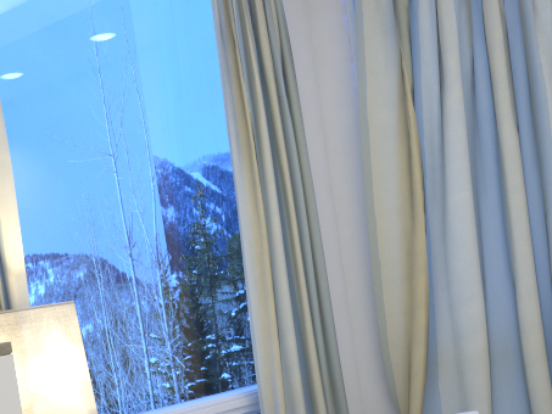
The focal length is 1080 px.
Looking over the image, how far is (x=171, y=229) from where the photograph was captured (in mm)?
3559

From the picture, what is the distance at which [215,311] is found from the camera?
3.65 metres

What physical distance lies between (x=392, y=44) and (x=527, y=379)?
131cm

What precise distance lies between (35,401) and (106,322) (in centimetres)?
78

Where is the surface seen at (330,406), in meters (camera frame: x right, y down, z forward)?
(0.19, 0.69, 3.74)

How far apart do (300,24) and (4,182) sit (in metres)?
1.55

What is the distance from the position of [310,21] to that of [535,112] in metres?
0.89

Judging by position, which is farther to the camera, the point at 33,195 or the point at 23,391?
the point at 33,195

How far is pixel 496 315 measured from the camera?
13.1 feet

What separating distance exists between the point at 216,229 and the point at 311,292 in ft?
1.31

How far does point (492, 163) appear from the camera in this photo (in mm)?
4030

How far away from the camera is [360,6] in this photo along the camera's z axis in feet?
13.3

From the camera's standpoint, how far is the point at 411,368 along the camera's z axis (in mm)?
3941

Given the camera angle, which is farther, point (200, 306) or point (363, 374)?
point (363, 374)

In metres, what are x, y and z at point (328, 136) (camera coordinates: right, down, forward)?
(0.19, -0.25, 4.10)

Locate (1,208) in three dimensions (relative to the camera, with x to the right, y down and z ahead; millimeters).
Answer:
(-734, 4, 2890)

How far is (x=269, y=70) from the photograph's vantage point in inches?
149

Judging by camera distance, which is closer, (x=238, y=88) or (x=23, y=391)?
(x=23, y=391)

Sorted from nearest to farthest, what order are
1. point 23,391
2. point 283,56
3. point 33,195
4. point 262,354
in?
point 23,391 < point 33,195 < point 262,354 < point 283,56

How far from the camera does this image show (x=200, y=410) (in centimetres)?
343

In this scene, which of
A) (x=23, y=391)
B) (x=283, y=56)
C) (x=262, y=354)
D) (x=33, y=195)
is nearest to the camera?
(x=23, y=391)

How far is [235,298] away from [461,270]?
84cm

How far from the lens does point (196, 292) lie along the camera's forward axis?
3598 mm
